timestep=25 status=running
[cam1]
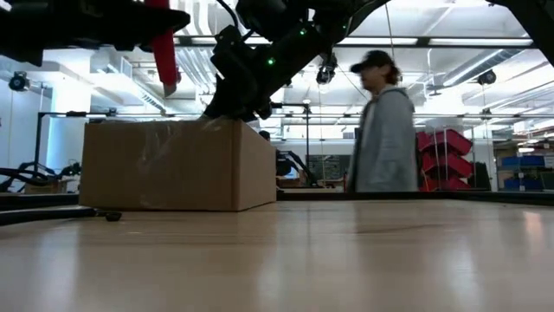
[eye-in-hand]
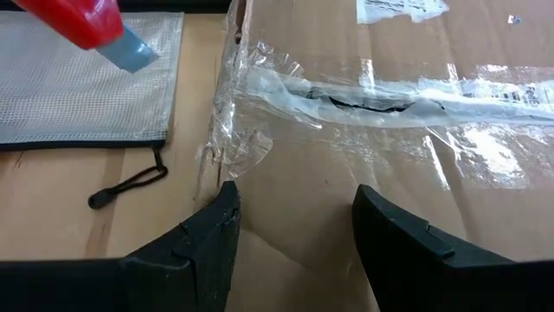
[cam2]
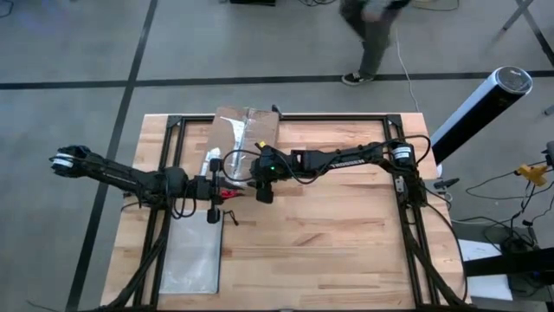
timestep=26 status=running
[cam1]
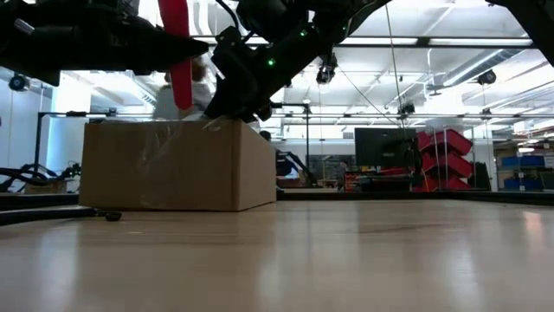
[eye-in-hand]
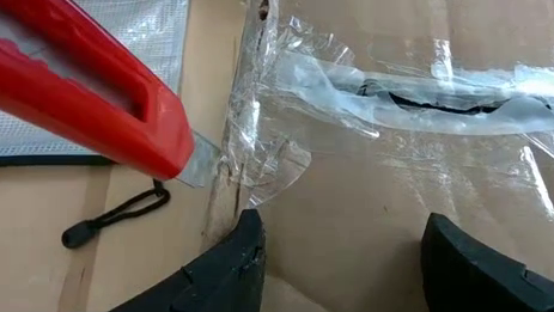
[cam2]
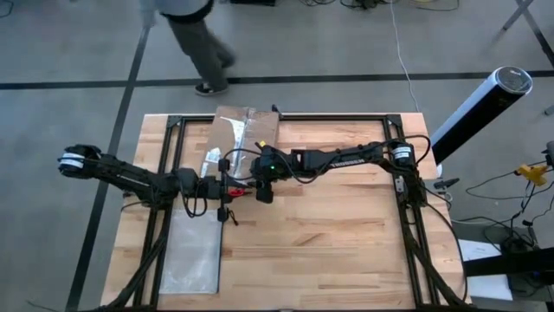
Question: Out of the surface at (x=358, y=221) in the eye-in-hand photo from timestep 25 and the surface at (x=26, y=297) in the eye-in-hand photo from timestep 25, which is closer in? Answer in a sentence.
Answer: In the comparison between the surface at (x=358, y=221) in the eye-in-hand photo from timestep 25 and the surface at (x=26, y=297) in the eye-in-hand photo from timestep 25, the closer to the camera is the surface at (x=26, y=297) in the eye-in-hand photo from timestep 25.

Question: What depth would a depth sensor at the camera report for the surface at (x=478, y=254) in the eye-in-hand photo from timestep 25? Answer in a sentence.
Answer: The distance from the camera to the surface at (x=478, y=254) in the eye-in-hand photo from timestep 25 is 6.0 cm.

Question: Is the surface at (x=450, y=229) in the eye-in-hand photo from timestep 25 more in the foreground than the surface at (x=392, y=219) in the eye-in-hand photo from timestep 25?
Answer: No

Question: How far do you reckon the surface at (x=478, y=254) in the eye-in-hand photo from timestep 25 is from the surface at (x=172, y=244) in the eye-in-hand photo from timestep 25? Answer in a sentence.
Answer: The straight-line distance between the surface at (x=478, y=254) in the eye-in-hand photo from timestep 25 and the surface at (x=172, y=244) in the eye-in-hand photo from timestep 25 is 6.7 cm.

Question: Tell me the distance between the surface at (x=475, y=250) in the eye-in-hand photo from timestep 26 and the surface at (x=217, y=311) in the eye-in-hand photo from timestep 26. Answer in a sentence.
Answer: The distance separating the surface at (x=475, y=250) in the eye-in-hand photo from timestep 26 and the surface at (x=217, y=311) in the eye-in-hand photo from timestep 26 is roughly 5.4 cm.

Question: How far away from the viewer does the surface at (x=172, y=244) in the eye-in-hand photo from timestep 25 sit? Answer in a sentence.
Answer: The range from the camera to the surface at (x=172, y=244) in the eye-in-hand photo from timestep 25 is 6.3 cm.

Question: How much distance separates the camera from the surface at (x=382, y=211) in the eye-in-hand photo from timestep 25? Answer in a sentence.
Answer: The camera depth at the surface at (x=382, y=211) in the eye-in-hand photo from timestep 25 is 8.3 cm.

